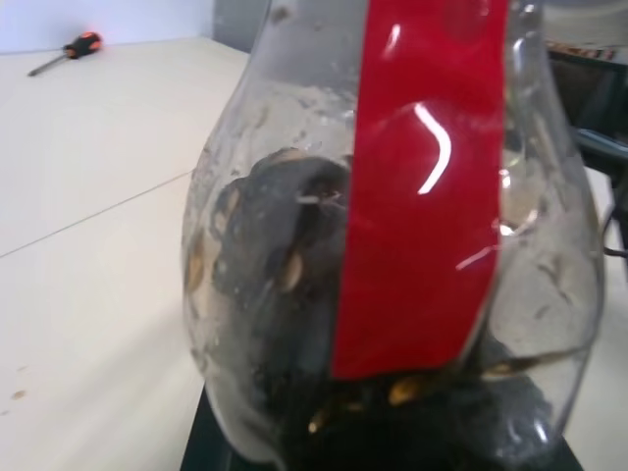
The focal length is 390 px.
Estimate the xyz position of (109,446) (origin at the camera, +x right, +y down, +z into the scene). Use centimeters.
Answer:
(-8.9, 9.2, 16.6)

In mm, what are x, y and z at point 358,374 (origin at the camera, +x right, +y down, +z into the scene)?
(8, 25, 70)

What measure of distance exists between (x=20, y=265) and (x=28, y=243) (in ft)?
0.073

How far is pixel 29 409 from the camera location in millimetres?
173

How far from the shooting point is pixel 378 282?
0.226ft

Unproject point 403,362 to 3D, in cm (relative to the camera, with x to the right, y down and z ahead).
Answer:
(1.6, 2.3, 7.0)

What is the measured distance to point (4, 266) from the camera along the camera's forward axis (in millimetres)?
234

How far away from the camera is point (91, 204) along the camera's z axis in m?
0.296

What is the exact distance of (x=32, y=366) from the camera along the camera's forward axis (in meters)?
0.188

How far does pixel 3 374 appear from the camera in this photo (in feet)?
0.600

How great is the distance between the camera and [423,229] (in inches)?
2.94

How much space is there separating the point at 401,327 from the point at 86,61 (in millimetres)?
661

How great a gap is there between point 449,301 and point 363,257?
0.061 ft

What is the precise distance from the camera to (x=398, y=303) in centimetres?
6.9

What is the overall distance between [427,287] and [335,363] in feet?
0.071

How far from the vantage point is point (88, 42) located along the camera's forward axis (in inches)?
23.84
